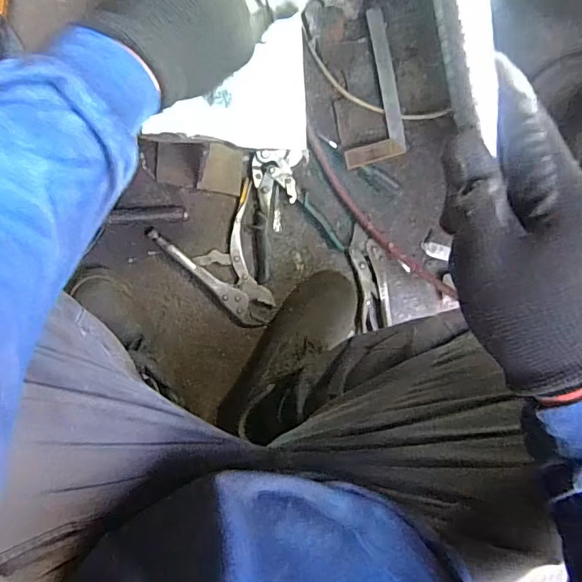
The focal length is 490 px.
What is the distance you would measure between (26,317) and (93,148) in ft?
0.32

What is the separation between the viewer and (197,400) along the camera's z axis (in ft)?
2.54

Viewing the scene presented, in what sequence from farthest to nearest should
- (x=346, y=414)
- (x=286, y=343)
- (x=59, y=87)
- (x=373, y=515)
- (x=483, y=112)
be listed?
(x=286, y=343)
(x=346, y=414)
(x=373, y=515)
(x=483, y=112)
(x=59, y=87)

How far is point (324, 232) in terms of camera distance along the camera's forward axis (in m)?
0.78

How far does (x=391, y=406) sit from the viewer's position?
1.501 feet

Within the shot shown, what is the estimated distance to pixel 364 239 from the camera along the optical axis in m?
0.79

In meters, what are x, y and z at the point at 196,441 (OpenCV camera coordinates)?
(-0.081, 0.125, 0.405)

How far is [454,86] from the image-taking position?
272mm

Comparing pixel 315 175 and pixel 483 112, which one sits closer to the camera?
pixel 483 112

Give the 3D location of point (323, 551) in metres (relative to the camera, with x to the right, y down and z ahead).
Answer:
(0.019, 0.166, 0.315)

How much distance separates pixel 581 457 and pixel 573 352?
6.2 centimetres

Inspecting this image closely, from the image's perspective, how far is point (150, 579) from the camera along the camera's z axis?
28.1 cm

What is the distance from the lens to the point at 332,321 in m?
0.73

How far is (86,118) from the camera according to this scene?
0.813 feet

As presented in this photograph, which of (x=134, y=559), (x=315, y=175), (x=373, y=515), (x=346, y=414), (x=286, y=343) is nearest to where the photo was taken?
(x=134, y=559)

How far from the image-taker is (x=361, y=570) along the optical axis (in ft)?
1.02

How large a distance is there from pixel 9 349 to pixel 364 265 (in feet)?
2.00

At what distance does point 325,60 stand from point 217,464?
61.5 centimetres

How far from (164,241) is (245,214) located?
0.423 ft

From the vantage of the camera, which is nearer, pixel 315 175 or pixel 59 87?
pixel 59 87

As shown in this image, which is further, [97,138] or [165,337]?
[165,337]

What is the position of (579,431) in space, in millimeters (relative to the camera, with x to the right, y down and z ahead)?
(153, 75, 275)

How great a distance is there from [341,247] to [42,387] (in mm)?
532
